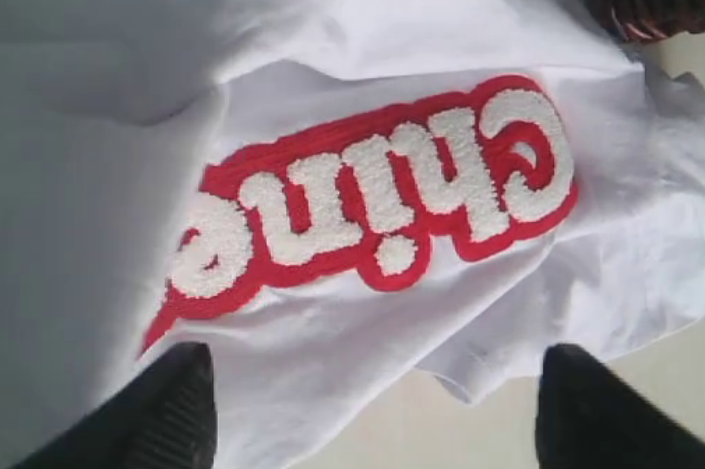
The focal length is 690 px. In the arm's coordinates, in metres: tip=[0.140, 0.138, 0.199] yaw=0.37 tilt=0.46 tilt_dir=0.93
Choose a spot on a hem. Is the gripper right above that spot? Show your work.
Hem: pixel (351, 369)
Where the gripper would land: (197, 227)
Error right in the picture ≈ 0.067 m
Error up in the picture ≈ -0.068 m
Picture right, in the arm's axes = (cos(yaw), sin(yaw)) = (cos(0.37), sin(0.37)) = (0.932, 0.362)
Picture up, in the arm's axes = (-sin(yaw), cos(yaw)) = (-0.362, 0.932)
Move = error right * picture right + error up * picture up = 0.067 * (0.932, 0.362) + (-0.068) * (-0.362, 0.932) = (0.087, -0.039) m
Goal = tip + move = (0.140, 0.138) + (0.087, -0.039) = (0.227, 0.099) m
Length of the move = sqrt(0.087^2 + (-0.039)^2) = 0.095 m
Lined up (within 0.02 m)? 0.095 >= 0.02, so no
